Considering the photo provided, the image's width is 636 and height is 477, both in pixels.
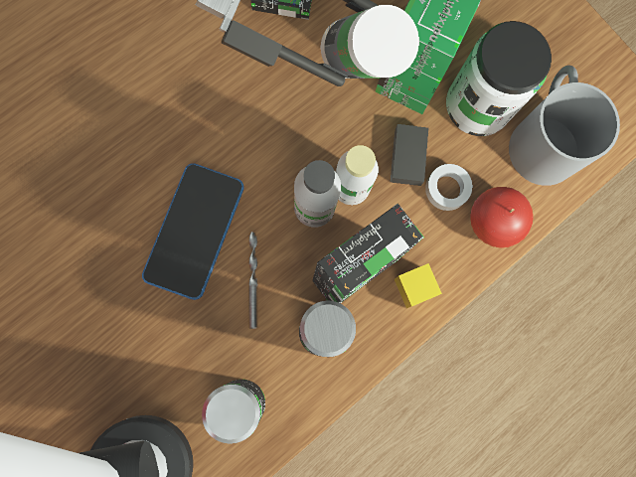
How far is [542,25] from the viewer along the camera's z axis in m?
0.854

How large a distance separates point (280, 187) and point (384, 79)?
17.2 centimetres

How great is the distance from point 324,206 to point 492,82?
210mm

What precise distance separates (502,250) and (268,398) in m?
0.319

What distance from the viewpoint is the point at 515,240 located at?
0.760 m

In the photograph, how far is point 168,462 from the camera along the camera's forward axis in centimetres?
72.2

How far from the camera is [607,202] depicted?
1.691m

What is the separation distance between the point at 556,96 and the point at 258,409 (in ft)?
1.519

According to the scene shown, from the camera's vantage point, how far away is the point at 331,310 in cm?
65.4

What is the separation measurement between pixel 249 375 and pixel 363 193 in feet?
0.781

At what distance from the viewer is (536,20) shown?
0.855 meters

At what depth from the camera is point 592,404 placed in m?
1.609

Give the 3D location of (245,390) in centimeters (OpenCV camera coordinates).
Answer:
(-6.6, 14.0, 64.2)

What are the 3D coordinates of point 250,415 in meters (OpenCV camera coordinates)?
(-0.061, 0.162, 0.636)

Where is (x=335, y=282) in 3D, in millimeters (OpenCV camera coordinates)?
(16, 40, 623)

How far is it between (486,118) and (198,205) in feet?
1.112

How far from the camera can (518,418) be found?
5.243 ft

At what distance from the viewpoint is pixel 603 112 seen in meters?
0.746
